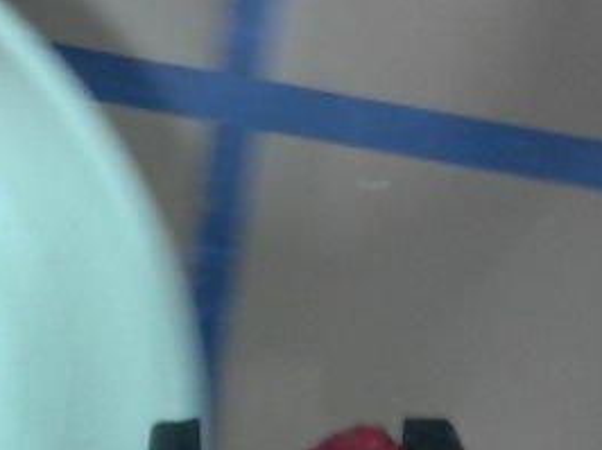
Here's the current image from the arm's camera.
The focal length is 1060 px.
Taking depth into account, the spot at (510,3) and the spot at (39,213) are 9.4 cm apart.
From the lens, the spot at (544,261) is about 21.1 cm away.
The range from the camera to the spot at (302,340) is 21.2 cm.
